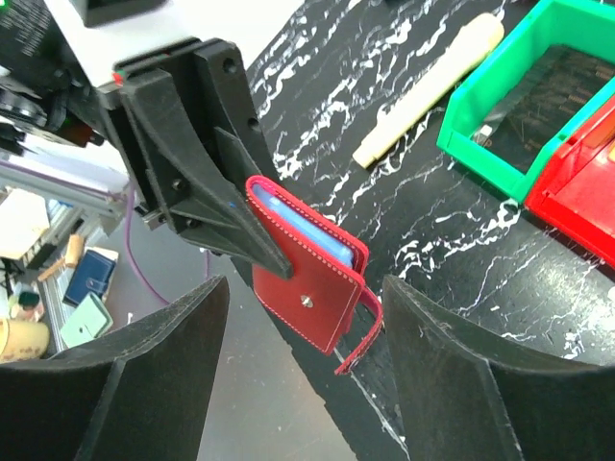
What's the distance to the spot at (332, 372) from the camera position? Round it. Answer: About 47 centimeters
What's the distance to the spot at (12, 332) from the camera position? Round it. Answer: About 202 centimeters
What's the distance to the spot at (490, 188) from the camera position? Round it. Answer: About 43 centimeters
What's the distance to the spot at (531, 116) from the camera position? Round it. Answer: About 41 centimeters
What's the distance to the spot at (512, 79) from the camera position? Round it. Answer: About 42 centimeters
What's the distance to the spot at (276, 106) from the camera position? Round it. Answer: About 65 centimeters
